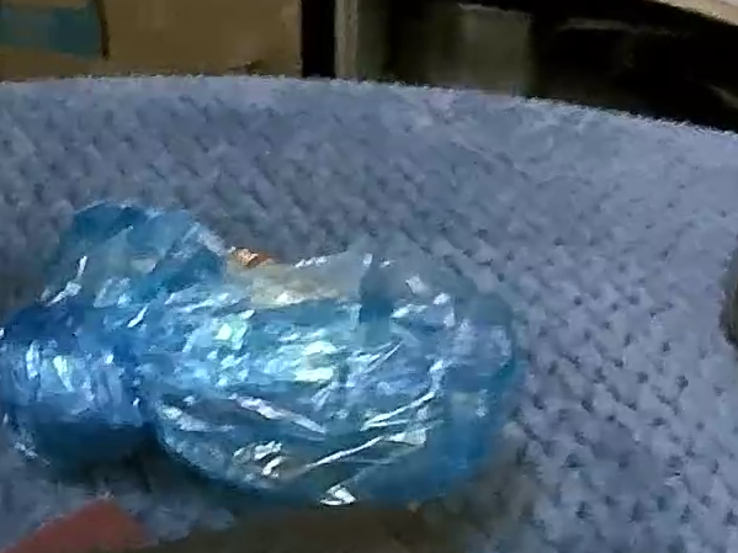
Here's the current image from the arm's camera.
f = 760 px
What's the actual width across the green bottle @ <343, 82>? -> no green bottle in view
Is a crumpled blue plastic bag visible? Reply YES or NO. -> YES
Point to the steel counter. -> no steel counter visible
